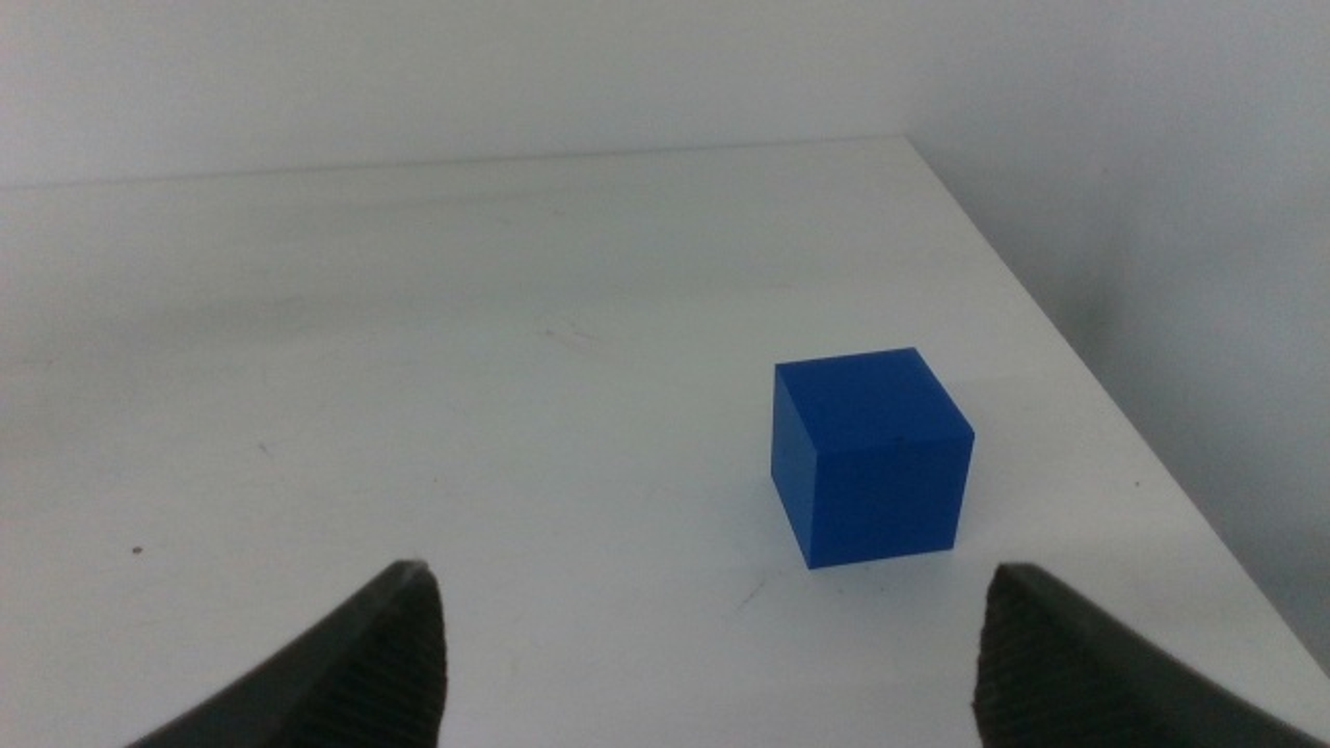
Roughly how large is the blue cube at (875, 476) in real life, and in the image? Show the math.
Real span ≈ 6.9 cm
Opposite edges: (859, 355), (886, 557)
Apparent span = √((886 − 859)² + (557 − 355)²) = 204 px
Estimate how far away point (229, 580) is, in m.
0.32
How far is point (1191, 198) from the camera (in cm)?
55.5
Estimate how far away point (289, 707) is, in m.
0.08
